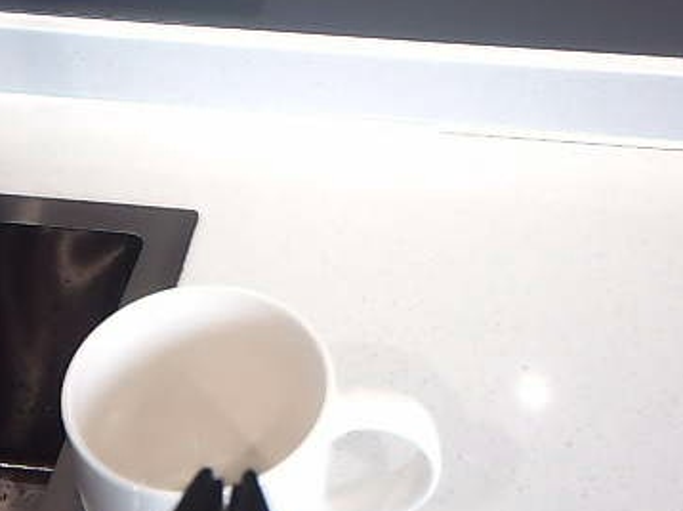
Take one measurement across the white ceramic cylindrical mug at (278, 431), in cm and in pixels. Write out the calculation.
Real size ≈ 12.1 cm
Endpoints: (64, 414), (437, 445)
Size in the image = √((437 - 64)² + (445 - 414)²) = 374 px
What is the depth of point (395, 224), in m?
0.485
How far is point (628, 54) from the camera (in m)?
0.541
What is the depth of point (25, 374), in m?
0.390
